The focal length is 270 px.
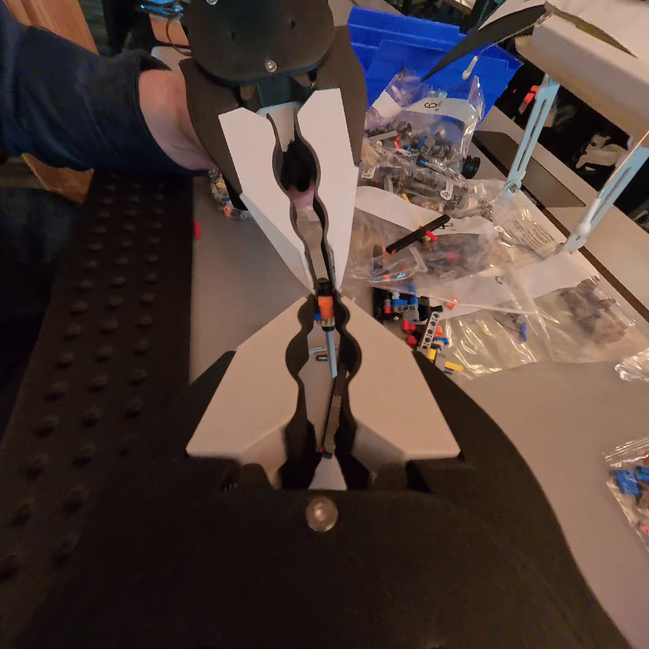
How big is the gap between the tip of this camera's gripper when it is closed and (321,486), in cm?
12.8

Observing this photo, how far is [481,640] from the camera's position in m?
0.037

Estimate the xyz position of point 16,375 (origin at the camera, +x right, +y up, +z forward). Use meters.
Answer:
(-0.329, -0.055, 0.291)

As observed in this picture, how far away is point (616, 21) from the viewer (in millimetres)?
226

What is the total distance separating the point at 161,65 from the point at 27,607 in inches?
14.92

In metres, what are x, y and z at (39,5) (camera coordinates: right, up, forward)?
(-0.448, 0.501, 0.428)

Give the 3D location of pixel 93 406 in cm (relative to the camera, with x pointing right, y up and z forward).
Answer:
(-14.5, -5.1, 17.0)

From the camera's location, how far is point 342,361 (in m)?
0.112

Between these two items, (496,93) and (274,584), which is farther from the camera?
(496,93)

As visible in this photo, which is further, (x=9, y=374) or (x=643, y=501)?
(x=9, y=374)

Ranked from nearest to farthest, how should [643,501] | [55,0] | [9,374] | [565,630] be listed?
1. [565,630]
2. [643,501]
3. [9,374]
4. [55,0]

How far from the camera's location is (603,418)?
9.56 inches

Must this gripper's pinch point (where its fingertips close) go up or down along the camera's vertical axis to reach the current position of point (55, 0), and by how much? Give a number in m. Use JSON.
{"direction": "up", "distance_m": 0.532}

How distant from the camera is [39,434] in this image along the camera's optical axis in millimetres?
160

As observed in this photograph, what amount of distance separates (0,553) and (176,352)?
0.124m

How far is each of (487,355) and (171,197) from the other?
360mm

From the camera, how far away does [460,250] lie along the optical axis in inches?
11.93

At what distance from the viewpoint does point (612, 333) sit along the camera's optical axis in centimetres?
28.4

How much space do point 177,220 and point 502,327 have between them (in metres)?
0.349

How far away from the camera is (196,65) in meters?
0.138

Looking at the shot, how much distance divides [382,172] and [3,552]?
17.38 inches

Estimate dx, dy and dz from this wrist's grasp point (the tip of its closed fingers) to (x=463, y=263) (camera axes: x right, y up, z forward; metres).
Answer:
(0.155, 0.054, 0.152)

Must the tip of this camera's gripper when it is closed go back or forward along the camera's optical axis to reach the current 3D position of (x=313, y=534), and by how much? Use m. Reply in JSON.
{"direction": "back", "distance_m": 0.106}

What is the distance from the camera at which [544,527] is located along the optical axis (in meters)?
0.051

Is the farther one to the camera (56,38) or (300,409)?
(56,38)

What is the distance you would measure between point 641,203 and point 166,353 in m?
2.303

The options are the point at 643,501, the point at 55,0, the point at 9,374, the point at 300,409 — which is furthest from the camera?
the point at 55,0
